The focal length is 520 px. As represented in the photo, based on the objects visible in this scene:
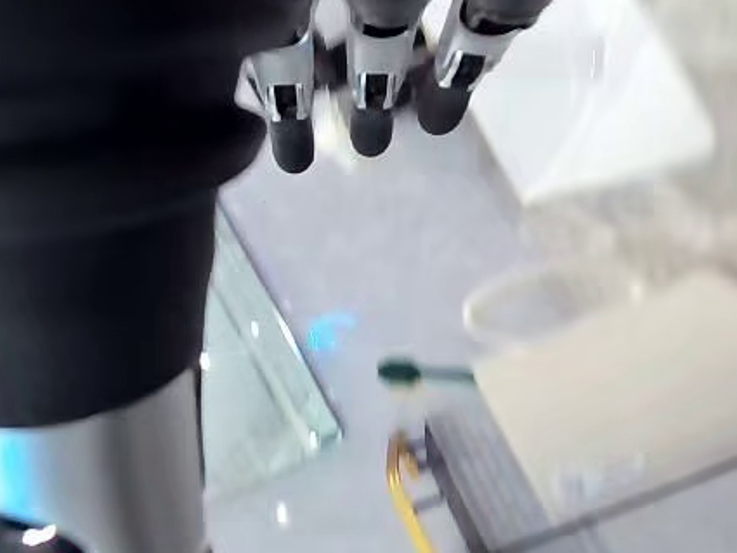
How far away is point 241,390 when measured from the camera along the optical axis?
0.64 metres

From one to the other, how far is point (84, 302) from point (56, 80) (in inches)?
0.94

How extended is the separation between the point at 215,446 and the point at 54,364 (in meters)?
0.65

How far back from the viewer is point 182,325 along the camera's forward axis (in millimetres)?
68

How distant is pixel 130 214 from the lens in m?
0.06

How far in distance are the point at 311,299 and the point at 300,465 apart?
0.21 m

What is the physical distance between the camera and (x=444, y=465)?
0.64 metres

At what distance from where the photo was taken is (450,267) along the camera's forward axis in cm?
61.1

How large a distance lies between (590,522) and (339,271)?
0.41 m

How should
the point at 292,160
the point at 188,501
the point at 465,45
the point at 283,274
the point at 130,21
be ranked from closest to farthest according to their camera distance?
the point at 130,21 < the point at 188,501 < the point at 465,45 < the point at 292,160 < the point at 283,274

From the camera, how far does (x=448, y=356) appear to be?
0.62 m

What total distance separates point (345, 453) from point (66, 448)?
2.032ft

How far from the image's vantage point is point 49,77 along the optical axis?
4.5 cm

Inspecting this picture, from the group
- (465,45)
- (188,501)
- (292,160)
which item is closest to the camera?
(188,501)

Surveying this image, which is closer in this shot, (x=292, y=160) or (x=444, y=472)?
(x=292, y=160)

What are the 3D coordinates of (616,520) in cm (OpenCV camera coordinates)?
(28.4, 28.3, 64.3)

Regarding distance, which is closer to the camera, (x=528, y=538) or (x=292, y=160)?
(x=292, y=160)

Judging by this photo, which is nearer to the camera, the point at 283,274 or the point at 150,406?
the point at 150,406

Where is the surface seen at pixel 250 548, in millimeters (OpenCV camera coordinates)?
(-154, 354, 667)

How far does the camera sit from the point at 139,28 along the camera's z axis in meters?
0.05

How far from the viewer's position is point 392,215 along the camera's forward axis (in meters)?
0.61

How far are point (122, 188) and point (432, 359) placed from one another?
1.938 ft

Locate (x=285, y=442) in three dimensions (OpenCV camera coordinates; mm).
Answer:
(-105, 208, 647)
